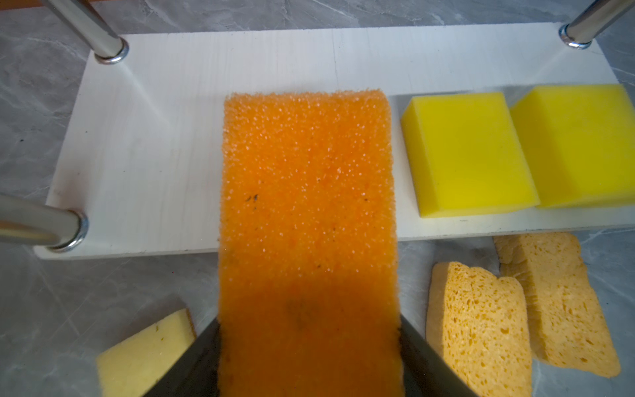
Operator: I need the depth offset of the shelf at (144, 138) relative to the orange sponge at (308, 205), please.
Robot: 103 millimeters
Operator: Estimate depth: point (362, 156).
Robot: 85 millimeters
Operator: In this picture, how far from the camera is point (351, 383)?
Robot: 76 millimeters
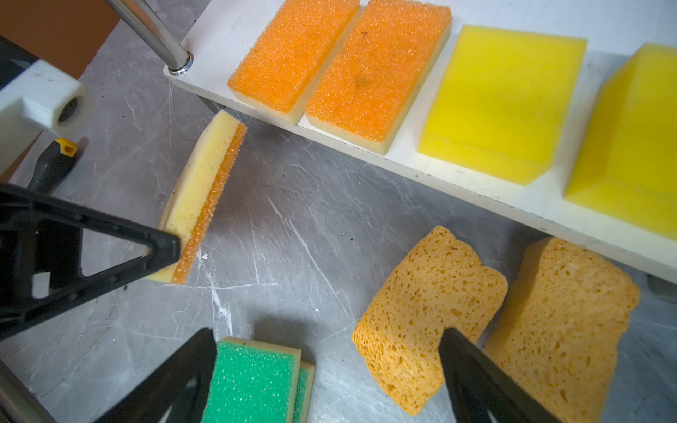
Operator: Estimate depth: the orange-topped sponge at (203, 194).
Robot: 168 millimeters
Operator: In this picture, how far from the camera is point (419, 40)?
Robot: 175 millimeters
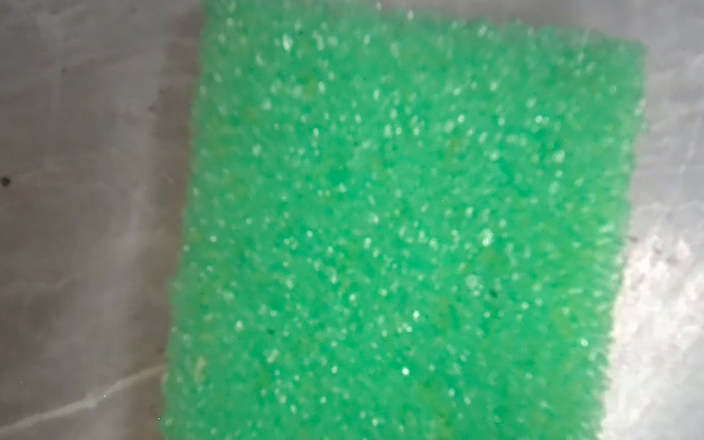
Operator: Estimate depth: point (349, 274).
Robot: 83 millimeters
Operator: In this picture, how far from the camera is point (653, 176)?
Robot: 99 millimeters
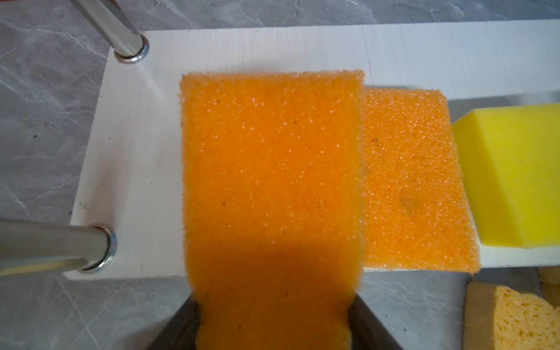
Operator: Estimate depth: point (246, 69).
Robot: 184 millimeters
Operator: In this picture, how far from the camera is the orange-topped sponge at (270, 169)?
Robot: 81 millimeters
